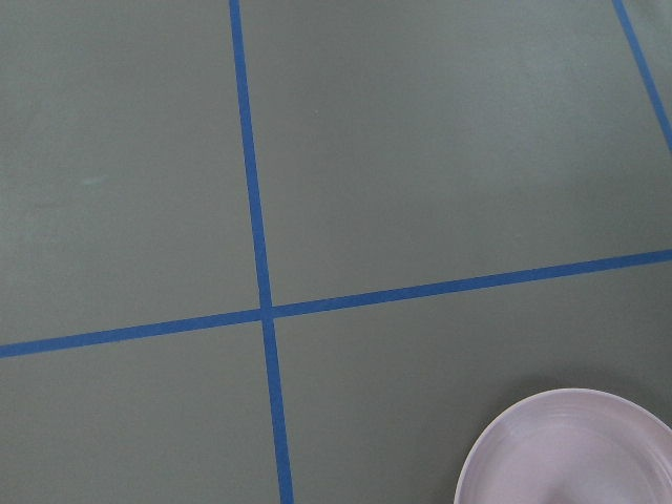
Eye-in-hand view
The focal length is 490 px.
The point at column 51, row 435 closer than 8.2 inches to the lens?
no
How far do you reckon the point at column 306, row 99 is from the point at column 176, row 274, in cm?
Straight line: 20.7 centimeters.
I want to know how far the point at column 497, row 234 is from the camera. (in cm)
Maybe 43.9 centimeters.
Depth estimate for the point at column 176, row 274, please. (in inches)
Maybe 16.7 inches.
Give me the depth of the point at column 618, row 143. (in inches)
18.4 inches from the camera.
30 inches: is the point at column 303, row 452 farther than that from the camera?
no
